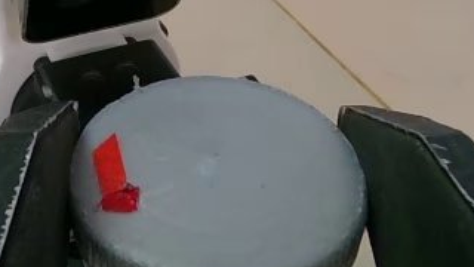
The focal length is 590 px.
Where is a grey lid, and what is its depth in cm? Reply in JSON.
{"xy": [243, 232], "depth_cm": 8.0}
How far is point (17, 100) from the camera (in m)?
0.16
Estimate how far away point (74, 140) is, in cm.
9.6
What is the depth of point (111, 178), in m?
0.09
